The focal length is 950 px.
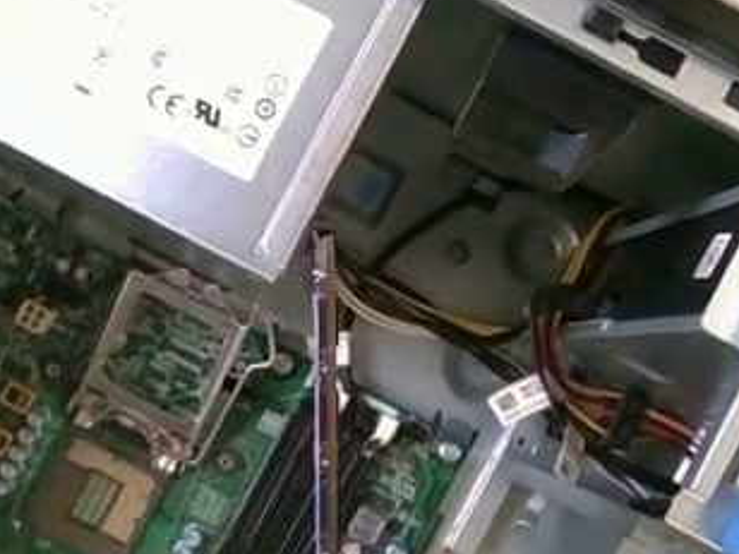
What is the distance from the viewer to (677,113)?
0.774 ft

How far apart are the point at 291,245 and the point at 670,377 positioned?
5.64 inches

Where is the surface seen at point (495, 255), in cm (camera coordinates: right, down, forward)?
(4.8, -0.8, 38.3)

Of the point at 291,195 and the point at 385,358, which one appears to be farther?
the point at 385,358

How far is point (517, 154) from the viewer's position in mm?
232

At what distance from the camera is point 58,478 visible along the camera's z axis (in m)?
0.34

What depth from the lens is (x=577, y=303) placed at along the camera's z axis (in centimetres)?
31.2

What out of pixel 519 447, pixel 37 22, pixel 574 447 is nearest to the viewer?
pixel 37 22

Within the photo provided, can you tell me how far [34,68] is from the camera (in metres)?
0.22

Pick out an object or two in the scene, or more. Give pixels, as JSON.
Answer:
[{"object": "ram", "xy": [329, 440]}]

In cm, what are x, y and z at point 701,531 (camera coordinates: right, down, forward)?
(7.7, 5.9, 22.5)

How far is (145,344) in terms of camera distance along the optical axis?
0.35 meters

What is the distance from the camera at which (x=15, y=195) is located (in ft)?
1.18

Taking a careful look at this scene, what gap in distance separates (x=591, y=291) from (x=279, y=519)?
0.456ft

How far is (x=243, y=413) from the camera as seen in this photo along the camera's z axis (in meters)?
0.36

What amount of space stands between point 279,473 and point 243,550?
0.03 metres

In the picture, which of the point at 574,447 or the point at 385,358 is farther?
the point at 385,358

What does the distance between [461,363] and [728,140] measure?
0.546 ft
